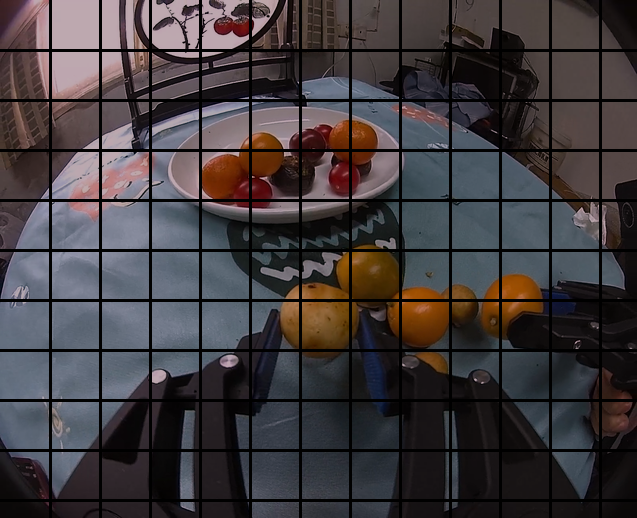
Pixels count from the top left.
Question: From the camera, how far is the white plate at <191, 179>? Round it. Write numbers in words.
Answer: twenty-three centimetres

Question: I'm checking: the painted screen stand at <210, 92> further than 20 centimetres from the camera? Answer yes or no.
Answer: yes

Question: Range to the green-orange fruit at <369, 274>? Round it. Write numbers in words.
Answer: fourteen centimetres

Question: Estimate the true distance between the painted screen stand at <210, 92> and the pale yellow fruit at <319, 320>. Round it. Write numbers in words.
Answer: fifty-one centimetres

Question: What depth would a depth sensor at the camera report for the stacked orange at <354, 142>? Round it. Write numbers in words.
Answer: twenty centimetres

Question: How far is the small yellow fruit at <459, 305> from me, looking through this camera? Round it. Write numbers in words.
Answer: thirteen centimetres

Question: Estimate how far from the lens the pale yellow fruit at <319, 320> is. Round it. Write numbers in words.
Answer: ten centimetres

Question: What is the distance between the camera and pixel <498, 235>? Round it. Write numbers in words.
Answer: twenty centimetres

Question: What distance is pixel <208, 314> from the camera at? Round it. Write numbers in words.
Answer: fifteen centimetres

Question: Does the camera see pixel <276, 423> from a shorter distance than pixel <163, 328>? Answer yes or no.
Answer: yes

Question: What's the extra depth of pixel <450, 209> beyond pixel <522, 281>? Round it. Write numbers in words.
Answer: thirteen centimetres

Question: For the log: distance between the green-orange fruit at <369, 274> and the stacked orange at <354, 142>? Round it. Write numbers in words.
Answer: thirteen centimetres

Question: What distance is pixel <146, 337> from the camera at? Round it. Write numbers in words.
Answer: thirteen centimetres

